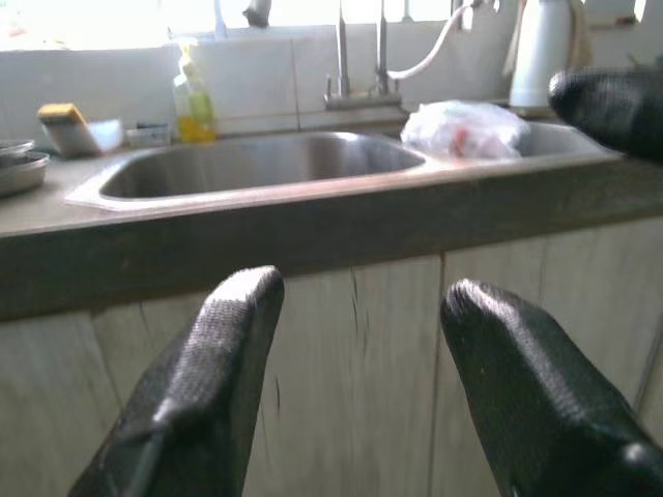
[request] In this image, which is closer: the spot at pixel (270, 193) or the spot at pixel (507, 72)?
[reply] the spot at pixel (270, 193)
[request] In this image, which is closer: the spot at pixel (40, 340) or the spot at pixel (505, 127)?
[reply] the spot at pixel (40, 340)
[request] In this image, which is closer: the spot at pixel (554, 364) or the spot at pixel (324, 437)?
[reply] the spot at pixel (554, 364)
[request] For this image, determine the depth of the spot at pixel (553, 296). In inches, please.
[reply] roughly 22.2 inches
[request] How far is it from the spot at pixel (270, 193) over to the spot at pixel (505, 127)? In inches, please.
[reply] roughly 15.4 inches
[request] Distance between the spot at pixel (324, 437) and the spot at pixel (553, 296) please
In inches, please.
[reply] roughly 14.1 inches
